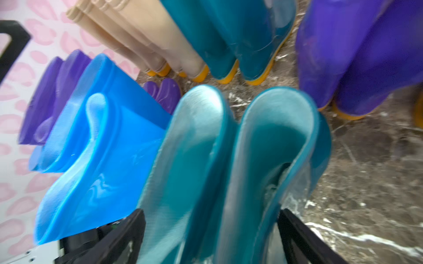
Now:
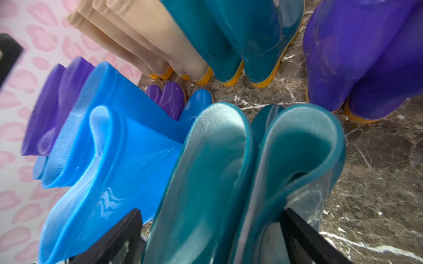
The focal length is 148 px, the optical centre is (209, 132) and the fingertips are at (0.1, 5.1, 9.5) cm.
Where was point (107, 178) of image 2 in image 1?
[99, 165]
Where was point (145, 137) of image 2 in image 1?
[139, 127]
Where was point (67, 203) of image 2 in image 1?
[63, 186]
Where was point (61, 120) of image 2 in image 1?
[58, 109]
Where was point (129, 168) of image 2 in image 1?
[121, 155]
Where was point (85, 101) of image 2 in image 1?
[82, 91]
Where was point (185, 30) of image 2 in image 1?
[181, 26]
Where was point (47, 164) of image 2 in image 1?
[44, 150]
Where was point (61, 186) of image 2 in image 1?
[56, 171]
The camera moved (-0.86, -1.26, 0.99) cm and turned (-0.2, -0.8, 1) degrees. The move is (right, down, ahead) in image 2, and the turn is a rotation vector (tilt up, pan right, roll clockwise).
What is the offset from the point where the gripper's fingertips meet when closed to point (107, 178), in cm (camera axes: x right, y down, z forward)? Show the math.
Match in image 1: (99, 165)
Lens distortion: small, but non-square pixels can throw off triangulation
Depth by eye ≈ 14.8 cm
Right of the camera ≈ -10.3 cm
Down from the camera ≈ 4.3 cm
From the fingertips = (right, down, depth) - fingertips = (-10.3, 4.3, 14.8) - (0.1, 5.1, 9.5) = (-10.4, -0.8, 5.3) cm
Between the fingers? no
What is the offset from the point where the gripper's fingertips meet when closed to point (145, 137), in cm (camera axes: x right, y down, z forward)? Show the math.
Match in image 1: (139, 127)
Lens distortion: small
Corrected for the turn = (139, 127) rotated by (0.2, 0.8, -1) degrees = (141, 128)
Disparity in y = 128 - 137 = -9 px, too small to triangulate
Depth by eye ≈ 18.4 cm
Right of the camera = (x - centre x) × depth / focal length = (145 - 209) × 18.4 / 148 = -8.0 cm
Down from the camera = (y - centre y) × depth / focal length = (137 - 132) × 18.4 / 148 = 0.6 cm
From the fingertips = (right, down, depth) - fingertips = (-8.0, 0.6, 18.4) - (0.1, 5.1, 9.5) = (-8.1, -4.5, 8.9) cm
Between the fingers? no
